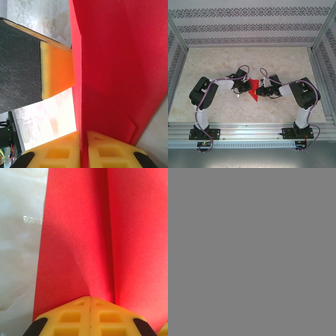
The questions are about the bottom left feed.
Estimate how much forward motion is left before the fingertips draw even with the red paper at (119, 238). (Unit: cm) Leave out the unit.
1.7

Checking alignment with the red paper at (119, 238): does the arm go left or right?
right

